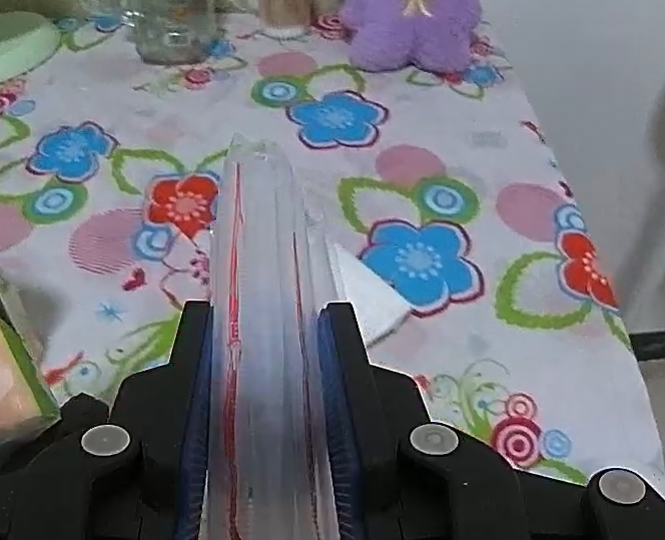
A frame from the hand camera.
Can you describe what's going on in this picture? A black gripper is holding a clear plastic item with red lines running along it, above a surface covered with a colourful flower-patterned cloth. Some white material lies just behind the plastic, and a glass container and a fuzzy purple object sit at the far end. A pale wall is visible on the right.
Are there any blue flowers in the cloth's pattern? Yes, the cloth has several blue flowers on it.
Quick check: how far is the red seal at column 234, row 382 from the point at column 630, row 39? A rough figure will do. Use a full sentence. The red seal at column 234, row 382 and the point at column 630, row 39 sit about 78 cm from each other.
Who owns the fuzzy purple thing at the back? I can't tell from the photo.
